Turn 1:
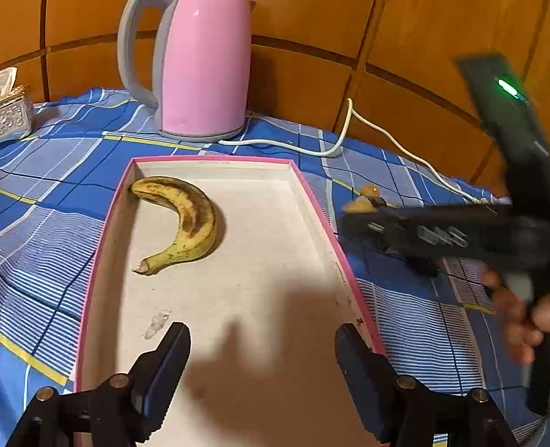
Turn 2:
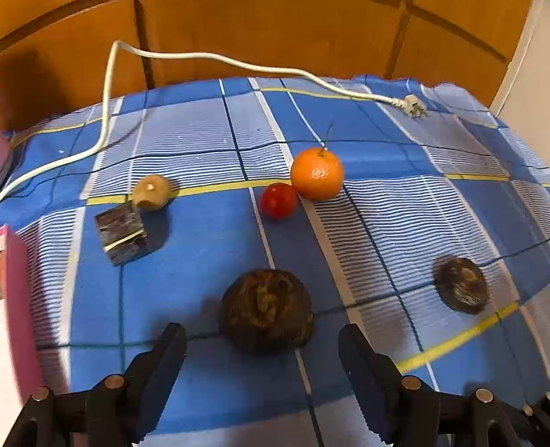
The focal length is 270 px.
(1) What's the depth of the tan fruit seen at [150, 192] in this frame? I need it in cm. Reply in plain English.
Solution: 16.8 centimetres, roughly.
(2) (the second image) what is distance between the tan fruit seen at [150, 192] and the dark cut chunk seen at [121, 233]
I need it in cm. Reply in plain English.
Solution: Around 4.4 centimetres.
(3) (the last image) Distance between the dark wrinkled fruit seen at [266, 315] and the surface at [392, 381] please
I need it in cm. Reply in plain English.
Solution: About 6.7 centimetres, straight-line.
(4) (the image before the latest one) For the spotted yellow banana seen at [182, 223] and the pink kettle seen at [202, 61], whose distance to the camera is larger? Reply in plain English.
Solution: The farther one is the pink kettle.
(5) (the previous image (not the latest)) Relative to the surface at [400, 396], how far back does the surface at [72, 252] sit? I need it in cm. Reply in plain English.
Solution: My estimate is 13.0 centimetres.
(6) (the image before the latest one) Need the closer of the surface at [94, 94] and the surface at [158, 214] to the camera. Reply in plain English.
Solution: The surface at [158, 214] is nearer the lens.
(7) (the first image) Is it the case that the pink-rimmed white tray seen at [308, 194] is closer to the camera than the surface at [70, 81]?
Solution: yes
